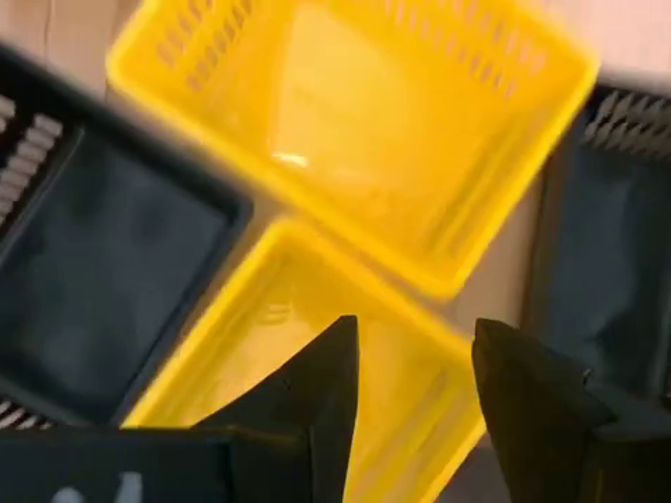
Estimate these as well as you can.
* **jaw tips to the black basket at (x=88, y=224) forward along the approach axis:** 10.9 cm
* **the yellow basket at (x=386, y=106) depth value:** 22.6 cm
* **Up or down in image to aim the fingers at the yellow basket at (x=386, y=106):** up
